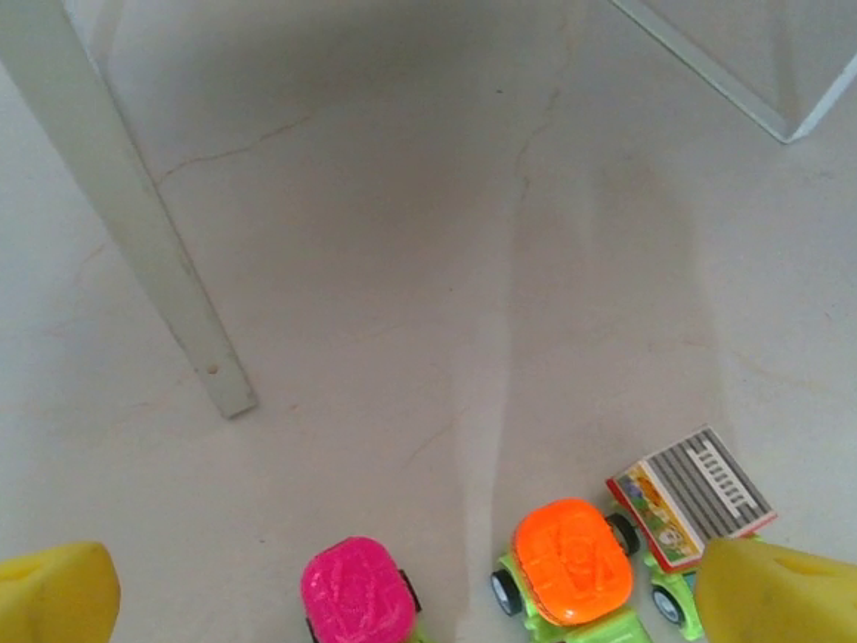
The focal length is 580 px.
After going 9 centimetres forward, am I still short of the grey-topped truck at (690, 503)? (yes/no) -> No.
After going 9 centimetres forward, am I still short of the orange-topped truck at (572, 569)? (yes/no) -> No.
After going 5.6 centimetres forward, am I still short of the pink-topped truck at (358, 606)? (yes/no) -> No.
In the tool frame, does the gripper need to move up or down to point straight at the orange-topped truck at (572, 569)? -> down
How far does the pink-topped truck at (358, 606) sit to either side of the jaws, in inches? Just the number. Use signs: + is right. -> -0.4
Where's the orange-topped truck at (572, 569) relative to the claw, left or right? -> right
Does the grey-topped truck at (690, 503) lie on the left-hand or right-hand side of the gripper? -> right
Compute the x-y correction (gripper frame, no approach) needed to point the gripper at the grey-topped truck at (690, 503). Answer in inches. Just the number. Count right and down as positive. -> 3.0, 1.2
